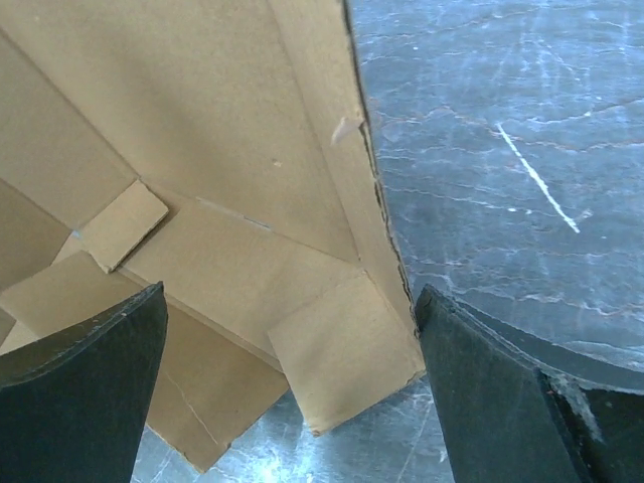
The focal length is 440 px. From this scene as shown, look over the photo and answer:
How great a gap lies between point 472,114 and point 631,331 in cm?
12.6

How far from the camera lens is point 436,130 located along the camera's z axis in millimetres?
238

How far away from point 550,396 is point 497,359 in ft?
0.06

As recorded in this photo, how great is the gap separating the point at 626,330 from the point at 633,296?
14 mm

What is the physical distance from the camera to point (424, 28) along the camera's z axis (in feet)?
0.89

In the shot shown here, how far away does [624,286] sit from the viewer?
18.0 centimetres

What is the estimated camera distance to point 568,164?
20.8cm

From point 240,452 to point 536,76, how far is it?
23.9cm

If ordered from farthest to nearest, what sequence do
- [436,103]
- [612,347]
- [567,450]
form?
[436,103]
[612,347]
[567,450]

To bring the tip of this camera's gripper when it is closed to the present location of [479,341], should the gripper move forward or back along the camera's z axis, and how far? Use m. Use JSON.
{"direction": "back", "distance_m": 0.050}

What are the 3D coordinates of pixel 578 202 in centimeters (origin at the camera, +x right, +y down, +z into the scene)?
(11.3, -1.7, 19.9)

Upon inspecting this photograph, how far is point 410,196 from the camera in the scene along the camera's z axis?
22.7 centimetres

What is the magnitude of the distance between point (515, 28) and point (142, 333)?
0.25m

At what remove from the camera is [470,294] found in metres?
0.20

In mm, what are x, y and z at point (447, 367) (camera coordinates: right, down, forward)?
(34, 34, 120)

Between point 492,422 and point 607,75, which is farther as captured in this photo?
point 607,75

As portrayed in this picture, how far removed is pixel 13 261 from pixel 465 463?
0.23 m

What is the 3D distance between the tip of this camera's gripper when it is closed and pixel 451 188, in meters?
0.11

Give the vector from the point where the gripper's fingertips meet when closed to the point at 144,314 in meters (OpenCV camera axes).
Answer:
(-0.040, 0.004, -0.027)

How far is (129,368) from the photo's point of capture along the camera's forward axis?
0.11m

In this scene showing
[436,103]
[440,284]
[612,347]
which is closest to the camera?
[612,347]

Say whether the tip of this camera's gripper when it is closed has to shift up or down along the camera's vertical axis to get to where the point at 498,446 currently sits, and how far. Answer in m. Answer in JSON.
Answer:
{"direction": "down", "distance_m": 0.025}

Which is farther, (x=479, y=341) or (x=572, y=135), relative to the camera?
(x=572, y=135)

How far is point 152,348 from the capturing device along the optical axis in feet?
0.42

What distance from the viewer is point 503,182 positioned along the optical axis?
0.701 feet

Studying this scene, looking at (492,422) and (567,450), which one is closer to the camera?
(567,450)

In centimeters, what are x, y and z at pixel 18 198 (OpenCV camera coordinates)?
(-15.7, -2.2, 21.4)
